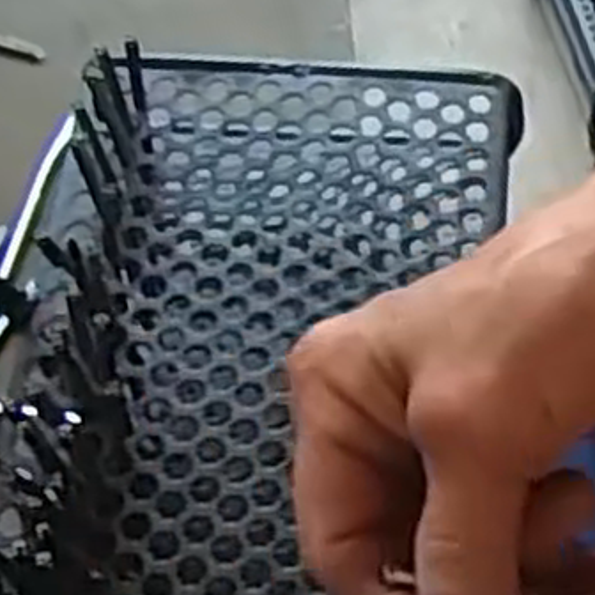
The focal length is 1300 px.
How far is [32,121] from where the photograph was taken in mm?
550

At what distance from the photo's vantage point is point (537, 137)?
1.164 metres

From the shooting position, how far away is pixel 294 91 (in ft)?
1.455

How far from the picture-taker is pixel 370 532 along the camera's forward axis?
306 mm

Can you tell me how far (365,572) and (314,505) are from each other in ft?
0.065

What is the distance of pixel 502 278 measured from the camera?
0.954 ft

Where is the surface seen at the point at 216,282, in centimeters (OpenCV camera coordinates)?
(-2.4, -0.5, 41.0)

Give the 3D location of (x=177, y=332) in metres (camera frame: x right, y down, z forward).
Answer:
(-0.036, 0.011, 0.403)

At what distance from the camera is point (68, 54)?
0.566 m

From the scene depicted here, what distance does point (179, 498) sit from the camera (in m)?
0.375

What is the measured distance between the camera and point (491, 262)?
11.70 inches

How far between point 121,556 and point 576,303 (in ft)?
0.510

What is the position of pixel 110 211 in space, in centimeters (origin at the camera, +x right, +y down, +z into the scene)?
(-5.9, -2.7, 42.7)

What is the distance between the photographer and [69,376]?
15.59 inches

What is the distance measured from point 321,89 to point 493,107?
58mm

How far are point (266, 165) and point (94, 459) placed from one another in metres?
0.111
